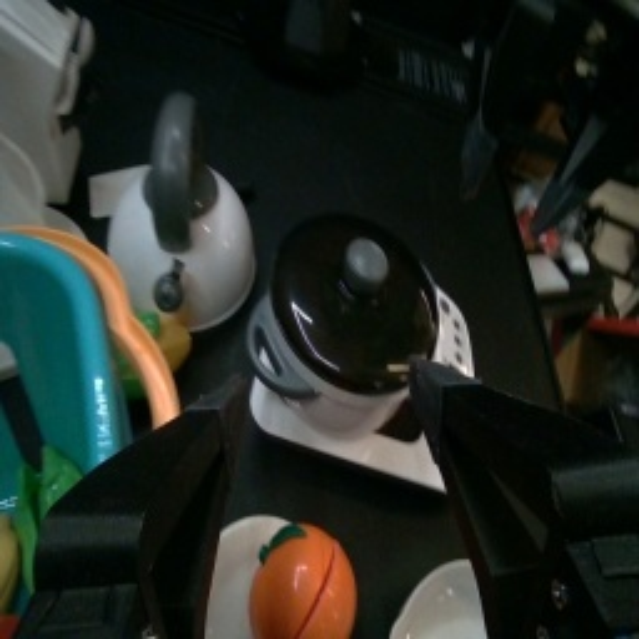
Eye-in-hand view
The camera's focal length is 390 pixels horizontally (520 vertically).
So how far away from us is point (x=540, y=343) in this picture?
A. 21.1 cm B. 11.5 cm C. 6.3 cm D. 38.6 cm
D
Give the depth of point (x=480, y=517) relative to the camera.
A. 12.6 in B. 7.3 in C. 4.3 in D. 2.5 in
C
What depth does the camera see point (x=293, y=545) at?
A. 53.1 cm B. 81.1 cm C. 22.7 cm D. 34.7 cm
C
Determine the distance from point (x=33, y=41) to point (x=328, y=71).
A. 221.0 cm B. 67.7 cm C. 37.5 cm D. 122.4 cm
C
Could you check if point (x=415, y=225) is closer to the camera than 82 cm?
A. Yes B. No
A
